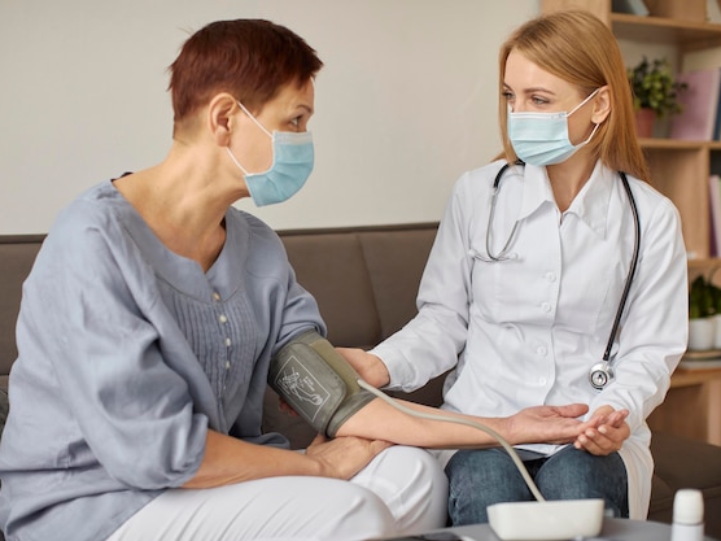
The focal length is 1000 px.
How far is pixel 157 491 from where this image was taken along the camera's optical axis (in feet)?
4.52

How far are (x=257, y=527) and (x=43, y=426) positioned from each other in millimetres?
333

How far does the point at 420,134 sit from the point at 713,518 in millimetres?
1295

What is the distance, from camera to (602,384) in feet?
6.15

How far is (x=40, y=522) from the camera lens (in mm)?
1390

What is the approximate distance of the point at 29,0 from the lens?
223cm

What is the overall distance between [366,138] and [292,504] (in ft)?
5.07

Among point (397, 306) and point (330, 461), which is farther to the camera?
point (397, 306)

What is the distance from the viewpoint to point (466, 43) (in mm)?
2927

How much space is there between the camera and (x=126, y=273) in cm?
136

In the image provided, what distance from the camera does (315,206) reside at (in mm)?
2669

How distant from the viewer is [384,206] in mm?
2794

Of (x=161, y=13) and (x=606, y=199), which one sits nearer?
(x=606, y=199)

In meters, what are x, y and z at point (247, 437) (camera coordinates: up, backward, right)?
(-0.28, -1.67, -0.19)

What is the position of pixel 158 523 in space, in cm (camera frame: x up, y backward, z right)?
(-34, -135, -27)

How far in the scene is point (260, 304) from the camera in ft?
5.41

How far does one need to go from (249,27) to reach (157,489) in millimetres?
687

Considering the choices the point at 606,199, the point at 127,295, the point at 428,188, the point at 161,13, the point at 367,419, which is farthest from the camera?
the point at 428,188

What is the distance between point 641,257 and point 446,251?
38 cm

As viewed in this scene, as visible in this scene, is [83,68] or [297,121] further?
[83,68]

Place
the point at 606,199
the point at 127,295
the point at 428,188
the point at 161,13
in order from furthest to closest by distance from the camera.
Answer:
the point at 428,188 → the point at 161,13 → the point at 606,199 → the point at 127,295

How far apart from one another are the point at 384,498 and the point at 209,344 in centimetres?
35

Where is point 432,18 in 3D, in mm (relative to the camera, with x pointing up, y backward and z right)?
(717, -2850, 205)
